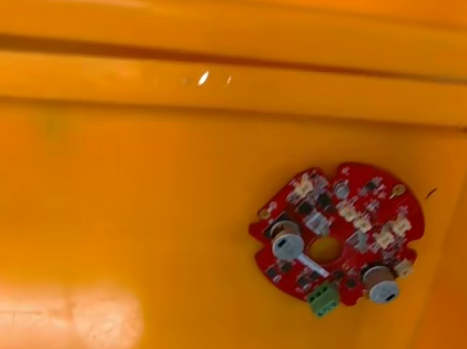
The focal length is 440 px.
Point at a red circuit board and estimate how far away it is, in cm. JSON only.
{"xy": [369, 214], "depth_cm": 23.0}
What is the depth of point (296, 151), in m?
0.226
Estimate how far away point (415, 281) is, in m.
0.265
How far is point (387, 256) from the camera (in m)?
0.243
